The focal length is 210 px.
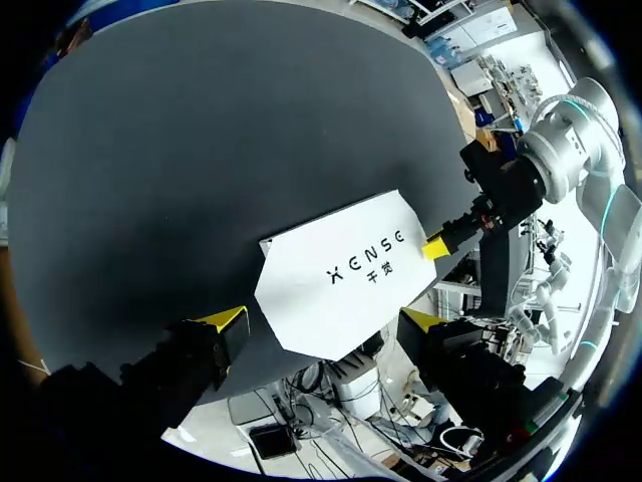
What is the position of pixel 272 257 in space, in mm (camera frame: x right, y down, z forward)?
(-49, 21, 199)

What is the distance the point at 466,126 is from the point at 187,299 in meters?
1.736

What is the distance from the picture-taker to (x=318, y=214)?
27.0cm

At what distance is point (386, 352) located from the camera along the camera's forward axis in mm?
1421

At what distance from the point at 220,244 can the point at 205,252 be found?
0.76 inches

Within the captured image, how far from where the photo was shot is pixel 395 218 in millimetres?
273

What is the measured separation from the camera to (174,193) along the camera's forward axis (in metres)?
0.186

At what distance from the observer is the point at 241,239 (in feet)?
0.732

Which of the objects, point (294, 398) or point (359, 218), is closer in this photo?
point (359, 218)

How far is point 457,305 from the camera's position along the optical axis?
1430 mm

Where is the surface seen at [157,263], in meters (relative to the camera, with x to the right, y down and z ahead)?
(-0.177, 0.030, 0.176)

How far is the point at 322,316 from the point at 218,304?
0.384 feet

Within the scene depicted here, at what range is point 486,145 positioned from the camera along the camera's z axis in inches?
96.68

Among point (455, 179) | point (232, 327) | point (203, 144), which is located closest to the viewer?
point (232, 327)

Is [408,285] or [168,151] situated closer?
[168,151]

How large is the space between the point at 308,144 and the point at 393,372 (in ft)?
6.191

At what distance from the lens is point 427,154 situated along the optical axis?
1.310 feet

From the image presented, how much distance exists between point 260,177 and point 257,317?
16.5cm

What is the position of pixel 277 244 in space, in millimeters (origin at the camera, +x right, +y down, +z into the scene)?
(-45, 8, 204)

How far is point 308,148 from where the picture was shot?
264 millimetres

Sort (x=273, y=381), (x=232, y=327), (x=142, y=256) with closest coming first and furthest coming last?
(x=232, y=327)
(x=142, y=256)
(x=273, y=381)

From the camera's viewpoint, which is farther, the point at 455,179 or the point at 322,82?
the point at 455,179

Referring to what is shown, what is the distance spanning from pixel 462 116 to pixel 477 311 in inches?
52.70
